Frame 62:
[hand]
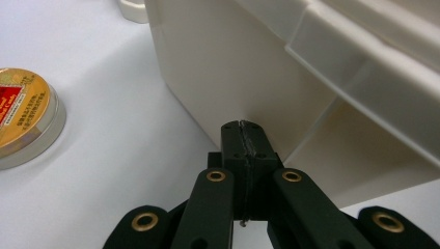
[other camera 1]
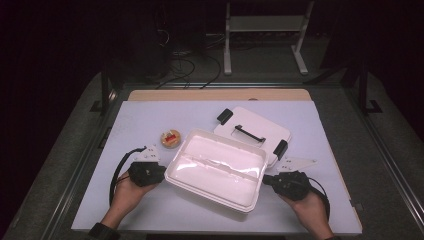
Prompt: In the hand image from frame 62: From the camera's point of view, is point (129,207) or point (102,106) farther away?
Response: Point (102,106)

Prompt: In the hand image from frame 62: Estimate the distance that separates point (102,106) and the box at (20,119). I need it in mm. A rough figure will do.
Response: Approx. 51 millimetres

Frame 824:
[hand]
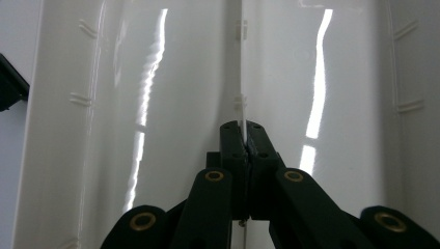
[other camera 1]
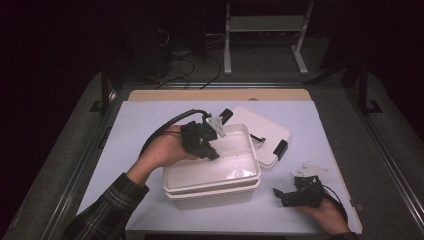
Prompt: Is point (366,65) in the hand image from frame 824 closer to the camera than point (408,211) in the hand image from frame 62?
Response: No

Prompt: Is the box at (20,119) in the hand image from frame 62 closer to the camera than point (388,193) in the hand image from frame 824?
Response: Yes

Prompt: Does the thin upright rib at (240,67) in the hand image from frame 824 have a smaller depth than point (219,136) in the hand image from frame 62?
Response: No

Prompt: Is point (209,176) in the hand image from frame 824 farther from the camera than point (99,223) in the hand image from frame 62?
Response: No

